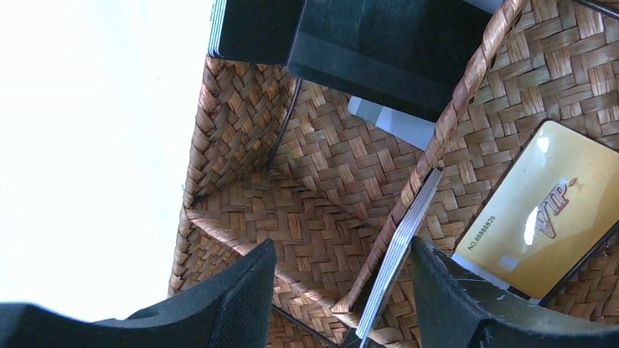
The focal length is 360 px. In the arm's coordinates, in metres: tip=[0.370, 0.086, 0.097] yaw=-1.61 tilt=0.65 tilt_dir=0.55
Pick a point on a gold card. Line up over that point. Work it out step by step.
Gold card: pixel (572, 186)
Spot straight below the gripper: (397, 190)
Offset right in the picture ~ 0.089 m
Offset up in the picture ~ 0.016 m
Picture right, in the arm's axes = (cos(yaw), sin(yaw)) = (cos(-1.61), sin(-1.61)) = (-0.039, -0.999)
Picture up, in the arm's axes = (-sin(yaw), cos(yaw)) = (0.999, -0.039)
Move = offset right * picture right + offset up * picture up = 0.089 * (-0.039, -0.999) + 0.016 * (0.999, -0.039) = (0.013, -0.090) m
Goal = tip + move = (0.370, 0.086) + (0.013, -0.090) = (0.383, -0.004) m
Distance to move = sqrt(0.013**2 + (-0.090)**2) = 0.091 m
Lined up before the move (within 0.02 m)? 0.091 >= 0.02, so no
